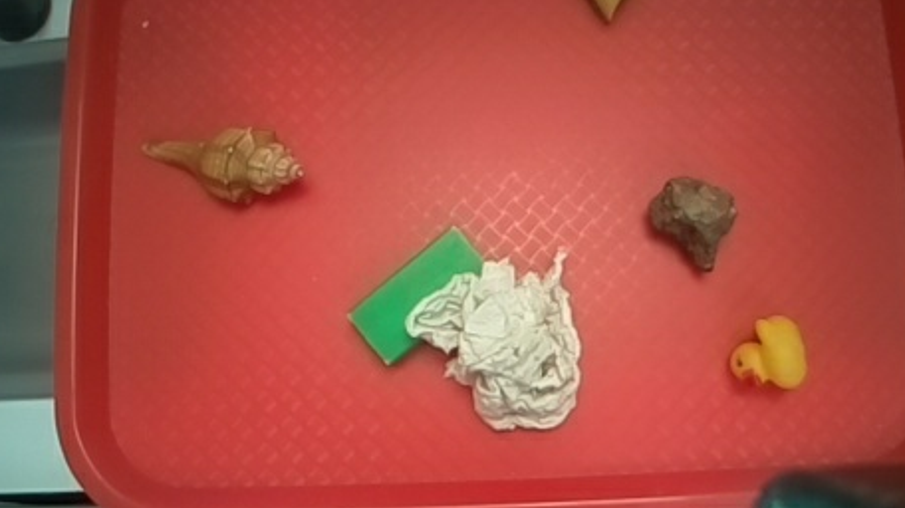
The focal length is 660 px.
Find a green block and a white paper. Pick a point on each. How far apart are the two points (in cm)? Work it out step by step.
Green block: at (411, 296), depth ≈ 27.8 cm
White paper: at (503, 344), depth ≈ 26.4 cm
Gap across the image ≈ 4.4 cm
Depth gap = 27.8 − 26.4 = 1.4 cm
Straight-line distance = √(gap across the image² + depth gap²) = √(4.4² + 1.4²) = 4.6 cm
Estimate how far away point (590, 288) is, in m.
0.30
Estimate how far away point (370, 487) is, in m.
0.29
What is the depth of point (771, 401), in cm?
29.5
